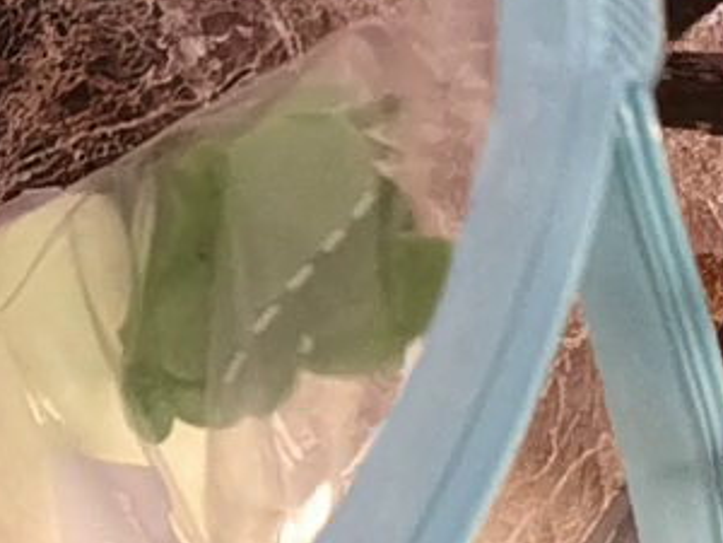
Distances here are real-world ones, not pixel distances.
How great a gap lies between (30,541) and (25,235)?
0.089 meters

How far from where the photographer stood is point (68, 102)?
0.816 feet

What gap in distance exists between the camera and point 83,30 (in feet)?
0.846

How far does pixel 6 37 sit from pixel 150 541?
164 mm

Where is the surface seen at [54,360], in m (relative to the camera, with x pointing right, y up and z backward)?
(-0.086, -0.026, -0.222)

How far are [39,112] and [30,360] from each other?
80 mm

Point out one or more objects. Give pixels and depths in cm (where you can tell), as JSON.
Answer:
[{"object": "teal zipper", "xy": [524, 322], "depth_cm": 6.6}, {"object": "leafy green vegetable", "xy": [271, 261]}]

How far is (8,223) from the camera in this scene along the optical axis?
0.228 m

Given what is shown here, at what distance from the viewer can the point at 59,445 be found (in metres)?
0.218

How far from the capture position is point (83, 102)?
25.1 centimetres

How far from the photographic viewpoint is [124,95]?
0.260m

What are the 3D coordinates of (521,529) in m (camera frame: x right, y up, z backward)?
(0.063, -0.099, -0.304)

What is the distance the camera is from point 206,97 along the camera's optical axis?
278 millimetres

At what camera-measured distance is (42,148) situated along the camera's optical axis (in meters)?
0.240
